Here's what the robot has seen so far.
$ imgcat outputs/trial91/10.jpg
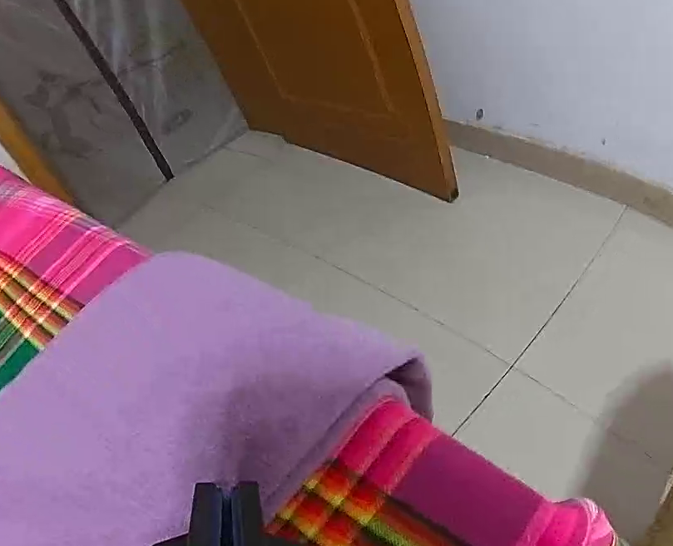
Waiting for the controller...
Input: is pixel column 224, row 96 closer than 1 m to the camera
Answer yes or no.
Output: No.
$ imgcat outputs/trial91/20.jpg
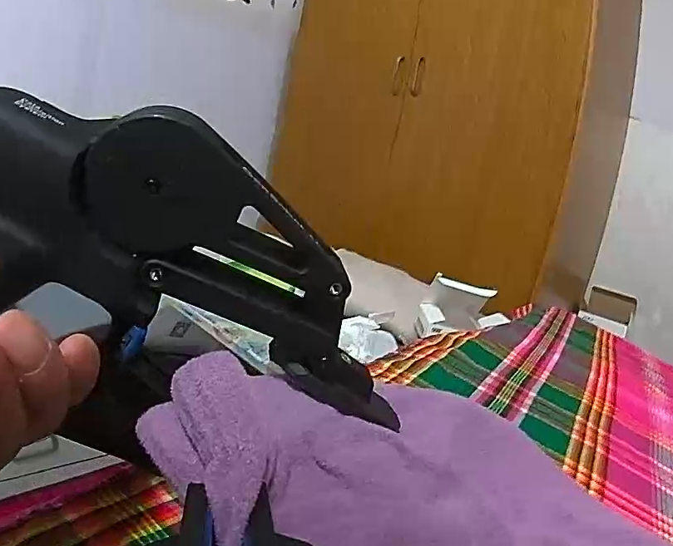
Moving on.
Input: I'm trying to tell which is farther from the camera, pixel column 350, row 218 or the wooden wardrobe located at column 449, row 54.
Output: Farther: pixel column 350, row 218
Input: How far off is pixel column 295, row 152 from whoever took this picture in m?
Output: It's about 1.39 m away.
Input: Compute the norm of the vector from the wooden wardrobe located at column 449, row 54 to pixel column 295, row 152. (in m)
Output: Somewhere around 0.52 m.
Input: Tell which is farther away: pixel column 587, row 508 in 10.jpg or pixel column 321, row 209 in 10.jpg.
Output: Pixel column 321, row 209 in 10.jpg is the farther one.
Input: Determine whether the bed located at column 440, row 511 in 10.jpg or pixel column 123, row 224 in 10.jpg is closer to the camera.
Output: It's the bed located at column 440, row 511 in 10.jpg.
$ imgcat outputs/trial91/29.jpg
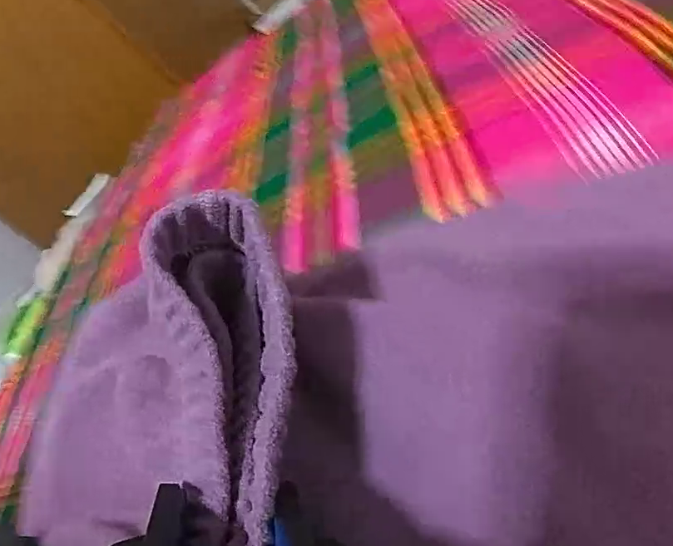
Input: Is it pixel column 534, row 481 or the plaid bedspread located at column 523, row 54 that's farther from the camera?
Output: Farther: the plaid bedspread located at column 523, row 54
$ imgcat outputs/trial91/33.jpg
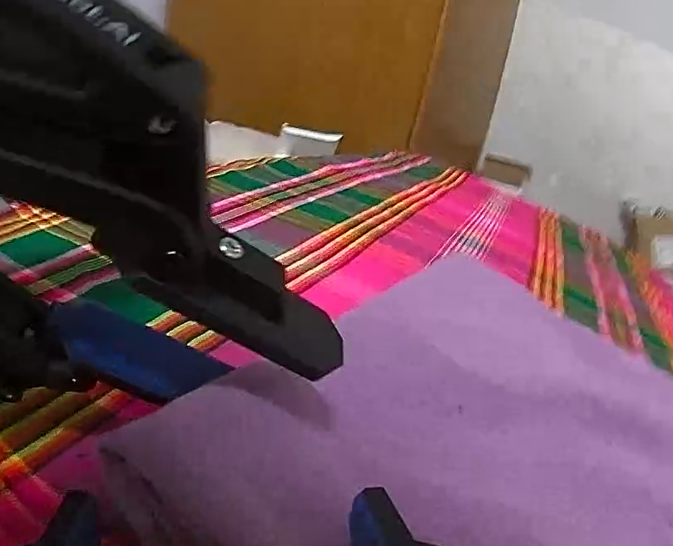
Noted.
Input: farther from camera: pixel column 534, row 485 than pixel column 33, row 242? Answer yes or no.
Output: No.
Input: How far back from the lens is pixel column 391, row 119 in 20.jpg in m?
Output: It's about 1.18 m away.
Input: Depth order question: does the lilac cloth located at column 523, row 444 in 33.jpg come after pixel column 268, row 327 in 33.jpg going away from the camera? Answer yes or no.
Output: Yes.
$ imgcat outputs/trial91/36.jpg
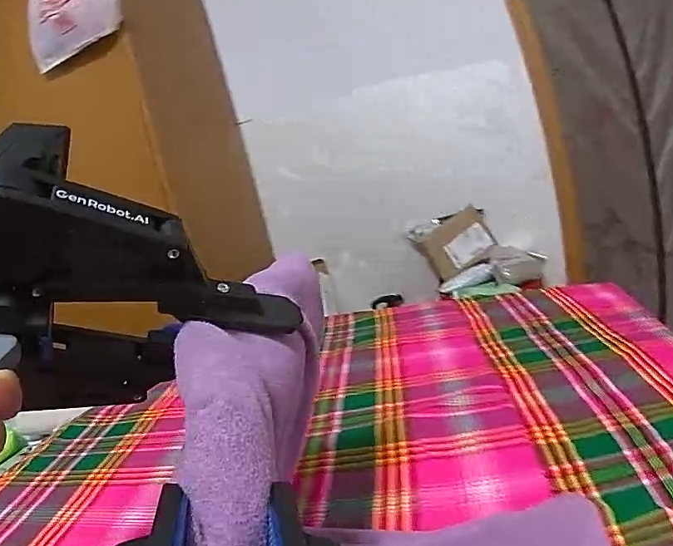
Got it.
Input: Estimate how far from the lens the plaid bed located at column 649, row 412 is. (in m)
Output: The depth is 0.38 m.
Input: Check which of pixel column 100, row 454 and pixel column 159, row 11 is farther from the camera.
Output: That would be pixel column 159, row 11.
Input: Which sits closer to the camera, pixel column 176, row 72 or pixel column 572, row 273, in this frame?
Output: That's pixel column 176, row 72.
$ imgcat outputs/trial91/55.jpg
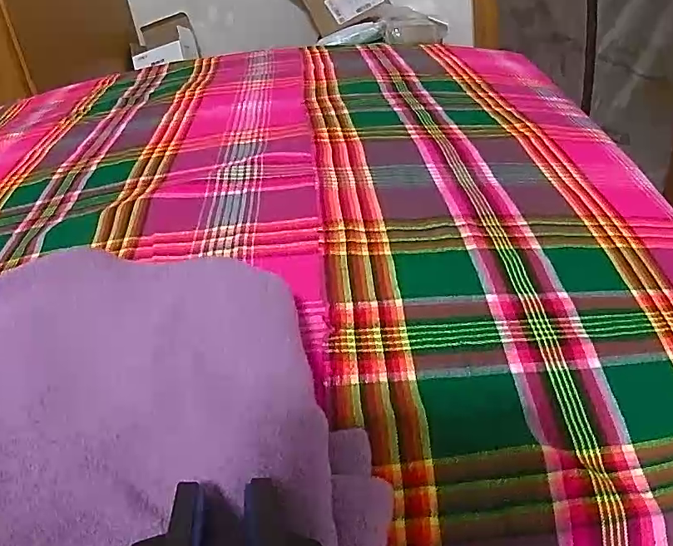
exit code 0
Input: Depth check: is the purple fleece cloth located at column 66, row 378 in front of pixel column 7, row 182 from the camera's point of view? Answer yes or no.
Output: Yes.
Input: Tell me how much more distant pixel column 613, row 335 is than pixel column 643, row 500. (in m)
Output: About 0.06 m.
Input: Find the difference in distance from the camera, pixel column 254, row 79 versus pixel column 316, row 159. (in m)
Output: 0.17 m.
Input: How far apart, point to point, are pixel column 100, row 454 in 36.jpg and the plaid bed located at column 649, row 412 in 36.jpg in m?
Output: Roughly 0.56 m.
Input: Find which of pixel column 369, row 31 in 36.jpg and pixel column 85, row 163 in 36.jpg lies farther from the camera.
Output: I think pixel column 369, row 31 in 36.jpg.
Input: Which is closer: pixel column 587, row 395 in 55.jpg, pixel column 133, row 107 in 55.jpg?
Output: Pixel column 587, row 395 in 55.jpg is closer.
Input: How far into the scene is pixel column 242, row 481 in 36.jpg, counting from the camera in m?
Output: Close to 0.12 m.
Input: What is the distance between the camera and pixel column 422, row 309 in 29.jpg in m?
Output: 0.15 m.
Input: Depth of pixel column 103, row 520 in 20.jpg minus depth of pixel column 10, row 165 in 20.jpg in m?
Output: Approximately 0.04 m.
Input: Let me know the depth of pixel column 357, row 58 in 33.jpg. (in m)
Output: Around 1.08 m.
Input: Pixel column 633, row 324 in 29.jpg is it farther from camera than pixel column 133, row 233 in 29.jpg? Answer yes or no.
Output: No.
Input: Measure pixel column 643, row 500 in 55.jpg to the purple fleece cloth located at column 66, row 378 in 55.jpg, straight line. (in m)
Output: ~0.19 m
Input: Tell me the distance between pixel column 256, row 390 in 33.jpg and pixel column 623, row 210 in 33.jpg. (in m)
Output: The distance is about 1.51 m.
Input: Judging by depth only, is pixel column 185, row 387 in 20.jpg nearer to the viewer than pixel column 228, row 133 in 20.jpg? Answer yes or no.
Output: Yes.
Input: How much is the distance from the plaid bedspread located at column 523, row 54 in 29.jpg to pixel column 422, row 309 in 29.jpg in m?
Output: Roughly 0.18 m in a straight line.
